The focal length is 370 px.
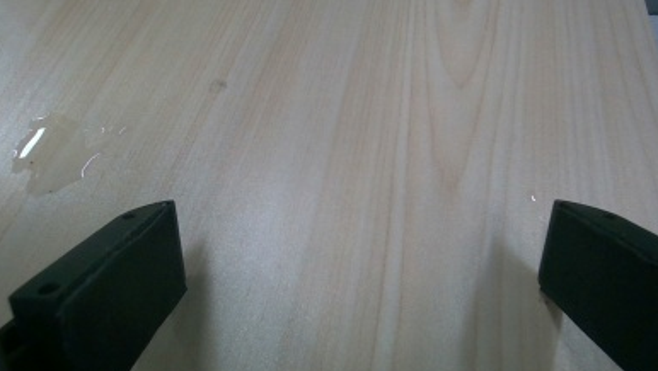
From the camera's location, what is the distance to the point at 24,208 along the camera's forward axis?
4.11 inches

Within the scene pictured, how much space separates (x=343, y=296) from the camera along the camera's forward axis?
9.5cm

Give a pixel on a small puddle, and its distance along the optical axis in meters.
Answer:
(46, 154), 0.113 meters

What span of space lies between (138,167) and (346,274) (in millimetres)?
70

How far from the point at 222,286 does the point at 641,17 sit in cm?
18.1

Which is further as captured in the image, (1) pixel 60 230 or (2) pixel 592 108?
(2) pixel 592 108

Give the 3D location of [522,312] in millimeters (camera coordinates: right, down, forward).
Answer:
(49, 32, 93)

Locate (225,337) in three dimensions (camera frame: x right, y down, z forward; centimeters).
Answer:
(-2.5, 3.7, 9.0)

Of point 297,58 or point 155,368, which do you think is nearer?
point 155,368

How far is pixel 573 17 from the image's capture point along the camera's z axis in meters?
0.14

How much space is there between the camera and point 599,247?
6.9cm

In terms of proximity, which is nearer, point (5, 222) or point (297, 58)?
point (5, 222)

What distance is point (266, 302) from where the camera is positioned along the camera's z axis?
9.4 centimetres

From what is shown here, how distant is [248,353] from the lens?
0.09 meters

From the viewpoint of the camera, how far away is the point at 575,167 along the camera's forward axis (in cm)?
11.4

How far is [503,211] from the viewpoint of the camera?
0.11m

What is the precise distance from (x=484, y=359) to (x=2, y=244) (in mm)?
130
